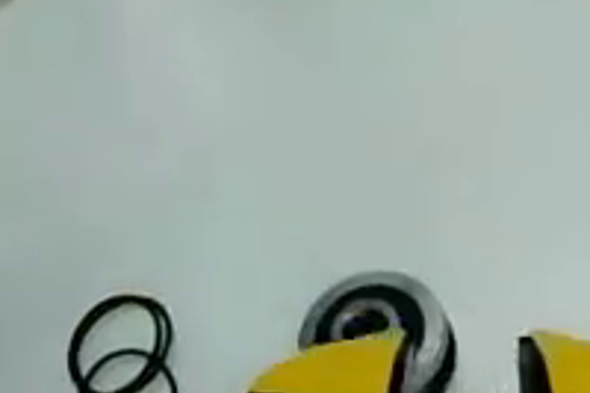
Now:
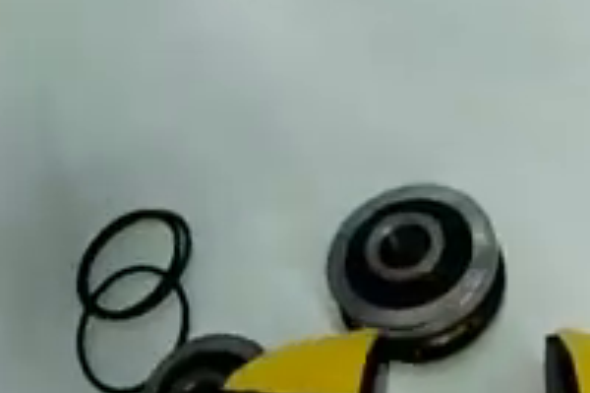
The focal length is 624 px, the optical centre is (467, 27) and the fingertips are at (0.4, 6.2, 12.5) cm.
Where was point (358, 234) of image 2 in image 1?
[323, 321]
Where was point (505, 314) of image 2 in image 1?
[458, 386]
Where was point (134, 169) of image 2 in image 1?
[107, 249]
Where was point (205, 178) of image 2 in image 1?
[174, 257]
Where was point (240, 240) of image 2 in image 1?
[216, 323]
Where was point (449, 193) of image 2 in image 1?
[402, 279]
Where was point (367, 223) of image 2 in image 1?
[330, 310]
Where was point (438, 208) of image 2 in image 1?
[393, 294]
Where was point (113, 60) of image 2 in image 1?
[75, 139]
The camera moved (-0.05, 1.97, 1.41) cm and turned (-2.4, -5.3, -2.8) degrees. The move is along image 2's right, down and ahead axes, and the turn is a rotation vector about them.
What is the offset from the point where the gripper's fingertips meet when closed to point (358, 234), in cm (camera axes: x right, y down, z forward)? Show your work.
Match in image 1: (323, 321)
Lens distortion: too large to triangulate
Depth ~ 14.6 cm
Right of the camera ~ -2.7 cm
Down from the camera ~ 5.1 cm
Offset = (right, down, depth) - fingertips = (-2.7, 5.1, 14.6) - (0.4, 6.2, 12.5) = (-3.1, -1.1, 2.1) cm
Between the fingers? no
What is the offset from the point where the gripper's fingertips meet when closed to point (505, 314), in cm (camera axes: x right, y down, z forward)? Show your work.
Match in image 1: (458, 386)
Lens distortion: too large to triangulate
Depth ~ 14.2 cm
Right of the camera ~ 0.9 cm
Down from the camera ~ 7.1 cm
Offset = (right, down, depth) - fingertips = (0.9, 7.1, 14.2) - (0.4, 6.2, 12.5) = (0.5, 0.9, 1.7) cm
Between the fingers? no
